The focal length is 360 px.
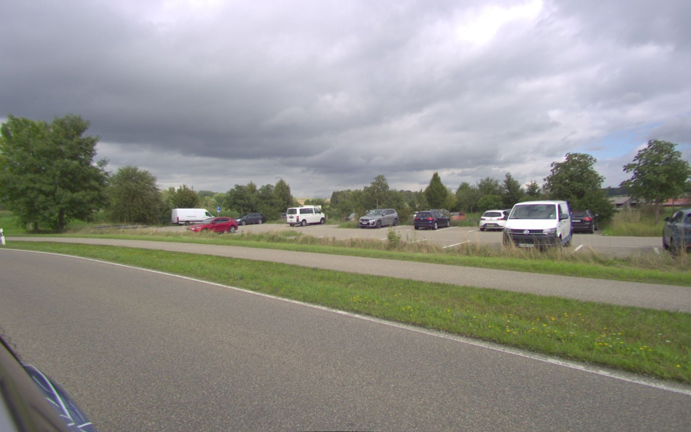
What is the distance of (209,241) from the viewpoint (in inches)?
830

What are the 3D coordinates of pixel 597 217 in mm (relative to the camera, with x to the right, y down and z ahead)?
(17778, 181, 24772)

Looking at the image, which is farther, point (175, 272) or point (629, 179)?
point (629, 179)

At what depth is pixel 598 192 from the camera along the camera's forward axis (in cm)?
2490

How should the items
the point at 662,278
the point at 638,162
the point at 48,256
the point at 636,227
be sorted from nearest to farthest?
the point at 662,278, the point at 48,256, the point at 636,227, the point at 638,162

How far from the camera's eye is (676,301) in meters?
6.50

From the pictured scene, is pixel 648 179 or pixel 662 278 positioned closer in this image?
pixel 662 278

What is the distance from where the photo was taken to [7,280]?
8964 mm

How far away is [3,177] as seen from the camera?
31.2 metres

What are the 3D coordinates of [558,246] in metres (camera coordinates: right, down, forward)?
(7.41, 1.03, 12.22)

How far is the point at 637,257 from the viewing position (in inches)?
434

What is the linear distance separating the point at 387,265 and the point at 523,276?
3921mm

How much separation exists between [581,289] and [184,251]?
16.0 meters

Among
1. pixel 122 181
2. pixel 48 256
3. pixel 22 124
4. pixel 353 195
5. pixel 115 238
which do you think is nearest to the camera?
pixel 48 256

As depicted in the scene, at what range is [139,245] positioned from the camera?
2116 cm

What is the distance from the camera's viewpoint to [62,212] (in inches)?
1364

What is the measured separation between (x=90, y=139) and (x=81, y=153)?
1.60 m

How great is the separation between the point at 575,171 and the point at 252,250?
2333 centimetres

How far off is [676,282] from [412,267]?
598cm

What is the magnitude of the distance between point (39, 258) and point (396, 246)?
47.6 ft

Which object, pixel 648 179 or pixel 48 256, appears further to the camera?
pixel 648 179

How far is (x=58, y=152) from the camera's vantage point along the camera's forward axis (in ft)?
107

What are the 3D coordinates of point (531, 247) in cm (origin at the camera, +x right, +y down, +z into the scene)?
(675, 111, 1264)
